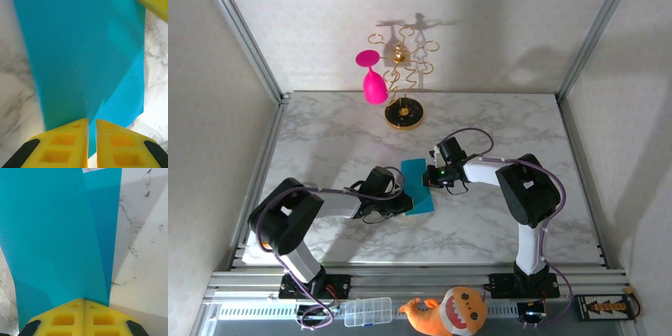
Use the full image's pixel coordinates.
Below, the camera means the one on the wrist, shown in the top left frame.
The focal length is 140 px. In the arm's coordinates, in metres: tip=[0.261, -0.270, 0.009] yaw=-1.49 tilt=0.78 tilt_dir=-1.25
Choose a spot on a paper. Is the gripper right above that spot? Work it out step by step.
Paper: at (84, 52)
Going straight down, the gripper lands at: (89, 124)
Gap right in the image ≈ -0.004 m
Gap up in the image ≈ 0.049 m
Image right, in the arm's axes = (cos(yaw), sin(yaw)) = (cos(-1.49), sin(-1.49)) = (0.081, -0.997)
Image up, in the arm's axes = (-sin(yaw), cos(yaw)) = (0.997, 0.081)
Move = gap right × image right + gap up × image up = -0.004 × (0.081, -0.997) + 0.049 × (0.997, 0.081) = (0.049, 0.008) m
New position = tip + move = (0.261, -0.270) + (0.049, 0.008) = (0.310, -0.262) m
Length of the move = √(0.049² + 0.008²) = 0.050 m
Lined up (within 0.02 m)? 0.050 ≥ 0.02, so no
